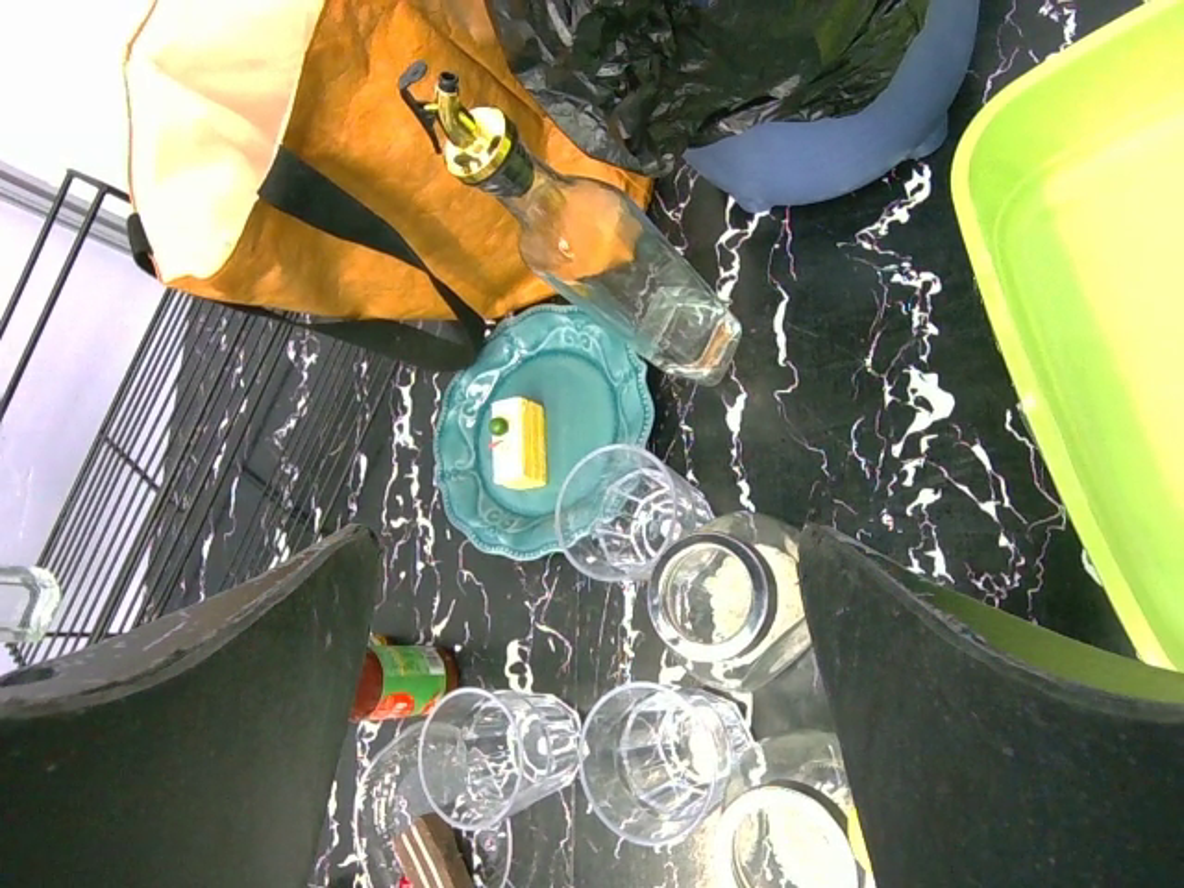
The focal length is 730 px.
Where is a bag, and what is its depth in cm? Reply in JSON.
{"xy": [648, 82], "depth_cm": 32.0}
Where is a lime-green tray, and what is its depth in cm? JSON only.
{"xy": [1070, 161], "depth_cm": 42.1}
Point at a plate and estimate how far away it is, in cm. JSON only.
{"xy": [548, 356], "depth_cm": 59.4}
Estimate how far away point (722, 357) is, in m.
0.505
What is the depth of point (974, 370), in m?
0.438
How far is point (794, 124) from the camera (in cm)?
40.0
